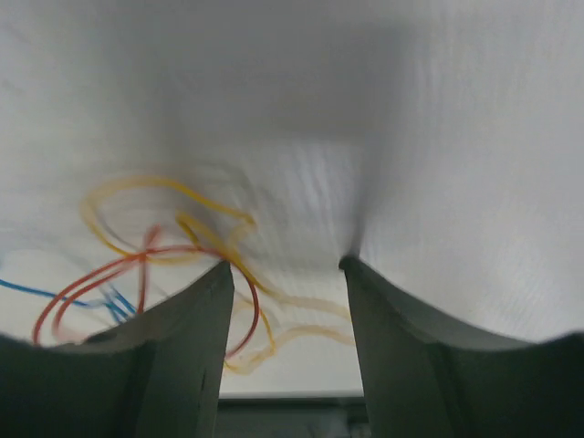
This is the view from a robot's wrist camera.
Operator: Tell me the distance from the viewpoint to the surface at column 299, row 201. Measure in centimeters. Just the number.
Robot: 12.1
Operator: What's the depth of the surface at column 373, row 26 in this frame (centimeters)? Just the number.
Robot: 8.0
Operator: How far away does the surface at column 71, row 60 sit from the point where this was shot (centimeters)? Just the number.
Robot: 8.8
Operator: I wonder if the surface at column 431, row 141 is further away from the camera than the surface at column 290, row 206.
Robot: No
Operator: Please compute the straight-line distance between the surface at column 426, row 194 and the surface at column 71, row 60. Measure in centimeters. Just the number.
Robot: 10.8
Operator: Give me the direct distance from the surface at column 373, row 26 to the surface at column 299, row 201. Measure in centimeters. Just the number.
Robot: 5.8
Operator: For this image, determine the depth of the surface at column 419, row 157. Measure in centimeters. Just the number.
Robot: 10.6
